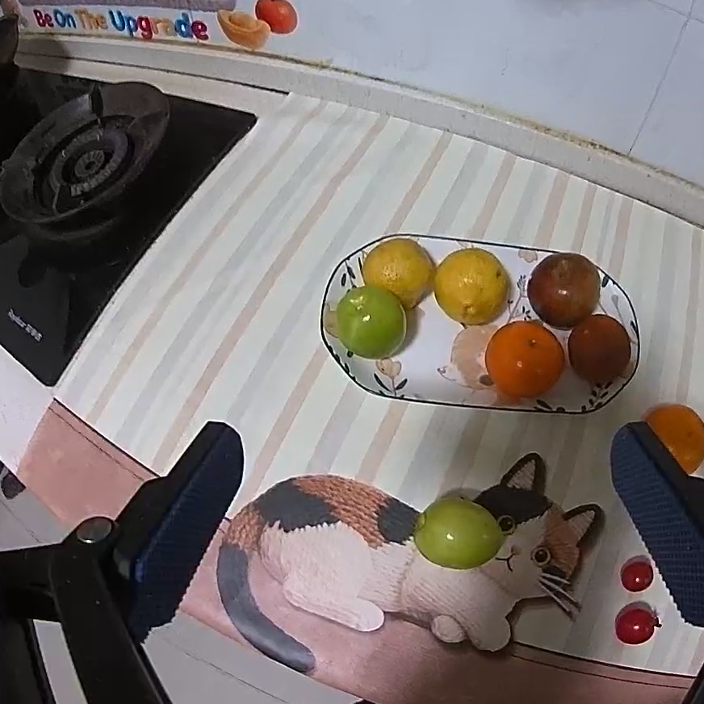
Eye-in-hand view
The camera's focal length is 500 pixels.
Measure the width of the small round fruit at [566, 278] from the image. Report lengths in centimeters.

Roughly 6.1 cm.

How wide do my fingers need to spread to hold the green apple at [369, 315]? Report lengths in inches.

I'd say 2.1 in.

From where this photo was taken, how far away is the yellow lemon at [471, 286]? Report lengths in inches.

I'd say 15.2 in.

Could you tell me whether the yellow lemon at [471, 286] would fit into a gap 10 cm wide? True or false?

True.

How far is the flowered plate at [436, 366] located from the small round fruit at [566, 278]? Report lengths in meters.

Close to 0.130 m.

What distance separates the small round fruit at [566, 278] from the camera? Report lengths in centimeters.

It's about 39.6 cm away.

